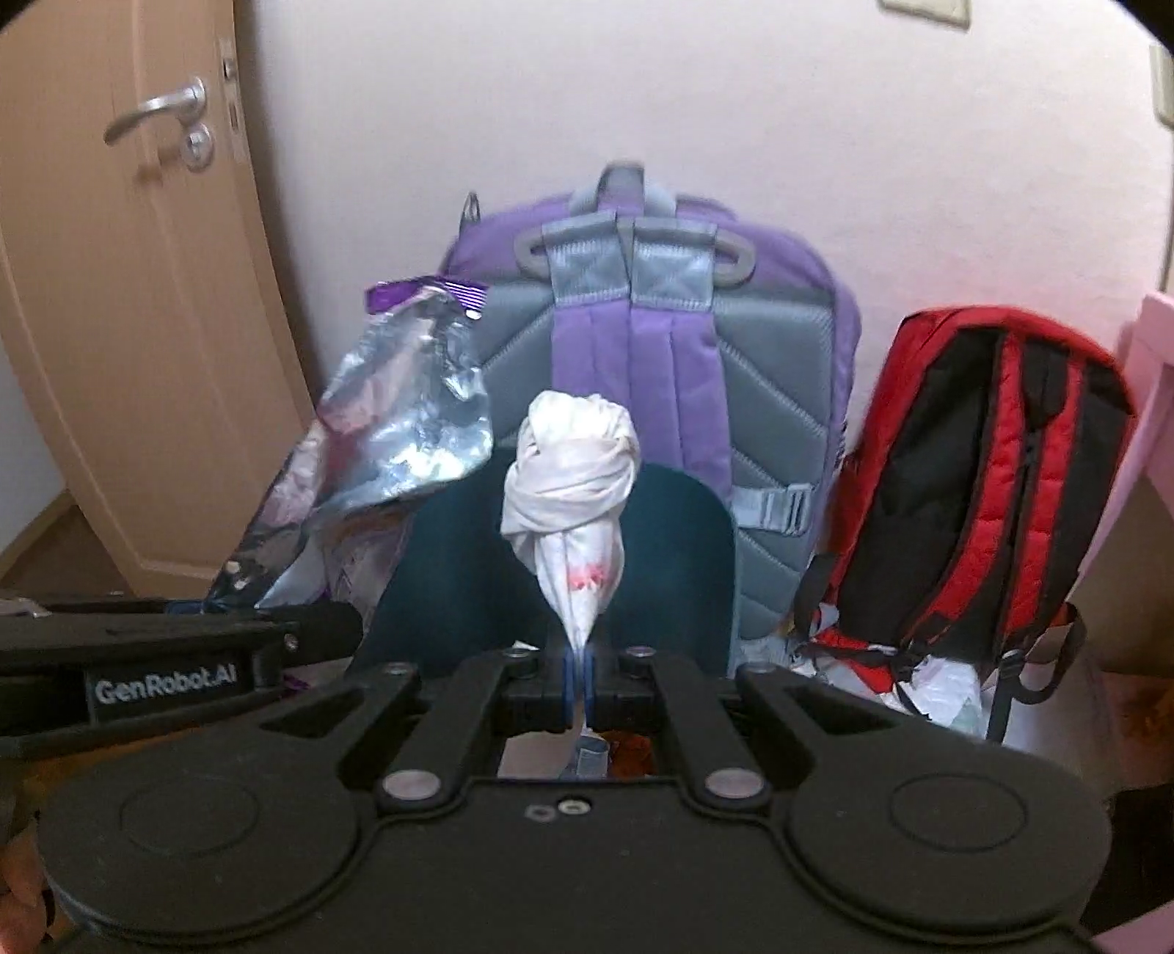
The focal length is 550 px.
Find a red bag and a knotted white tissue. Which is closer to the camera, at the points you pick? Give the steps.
Red bag: pixel (972, 494), depth ≈ 37.5 cm
Knotted white tissue: pixel (572, 475), depth ≈ 12.9 cm
Compare the depths: 12.9 < 37.5
Closer to the camera: knotted white tissue
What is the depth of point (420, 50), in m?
0.393
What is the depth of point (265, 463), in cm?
69.2
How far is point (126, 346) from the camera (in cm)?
57.7
